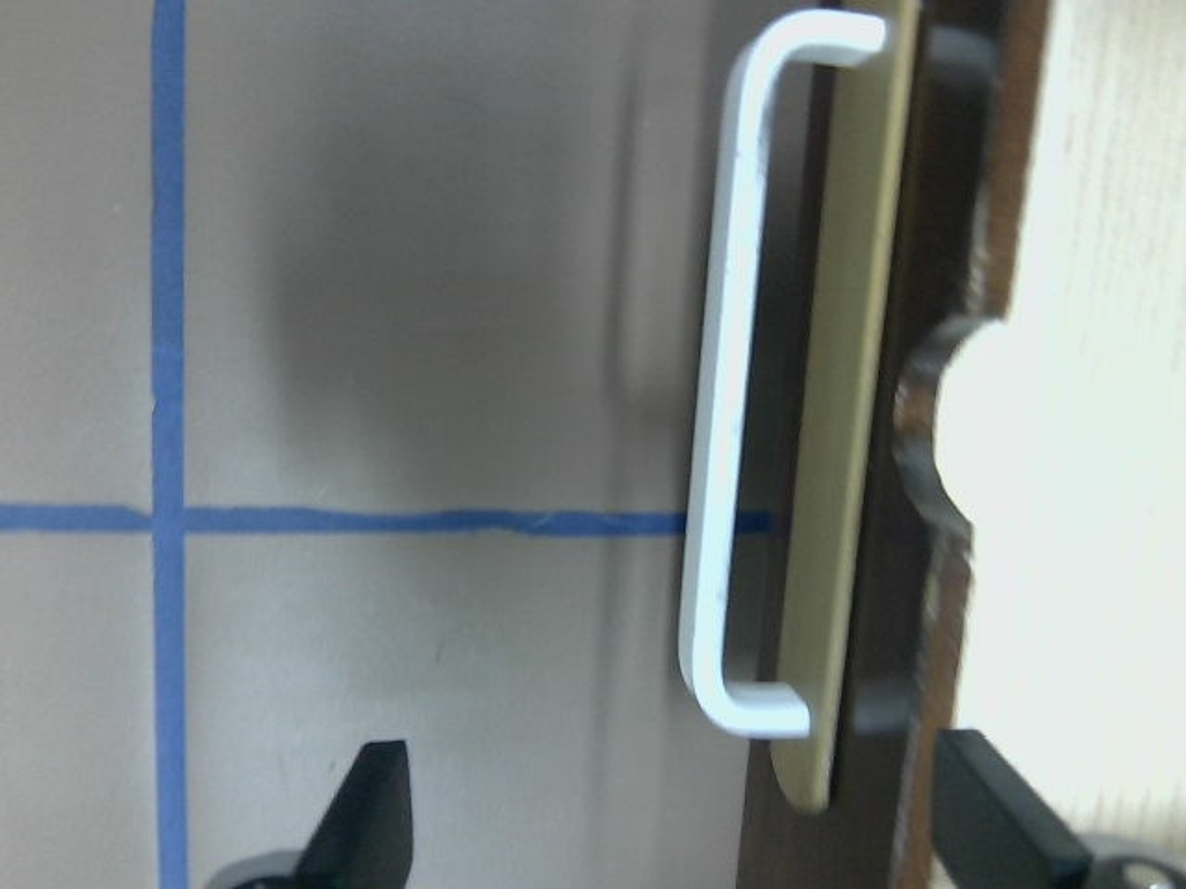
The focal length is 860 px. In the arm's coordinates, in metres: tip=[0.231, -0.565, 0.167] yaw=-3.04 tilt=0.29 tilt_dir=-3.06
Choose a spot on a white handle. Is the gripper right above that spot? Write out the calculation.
White handle: pixel (732, 369)
Where the gripper would land: (495, 542)
Gap right in the picture ~ 0.030 m
Gap up in the picture ~ 0.070 m
Picture right, in the arm's axes = (cos(yaw), sin(yaw)) = (cos(-3.04), sin(-3.04)) = (-0.995, -0.101)
Picture up, in the arm's axes = (-sin(yaw), cos(yaw)) = (0.101, -0.995)
Move = gap right * picture right + gap up * picture up = 0.030 * (-0.995, -0.101) + 0.070 * (0.101, -0.995) = (-0.023, -0.073) m
Target = tip + move = (0.231, -0.565) + (-0.023, -0.073) = (0.208, -0.638) m
Distance to move = sqrt((-0.023)**2 + (-0.073)**2) = 0.077 m
Lined up (within 0.02 m)? 0.077 >= 0.02, so no
